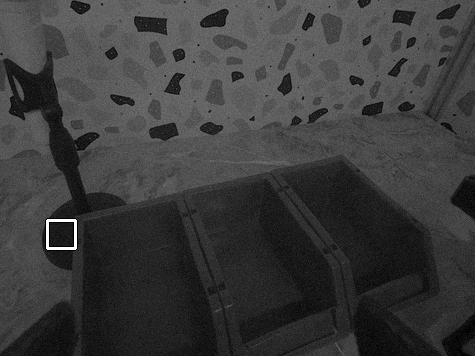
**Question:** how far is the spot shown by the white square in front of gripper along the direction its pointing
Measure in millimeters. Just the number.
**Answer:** 227

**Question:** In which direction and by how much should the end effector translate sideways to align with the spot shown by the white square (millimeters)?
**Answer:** left 192

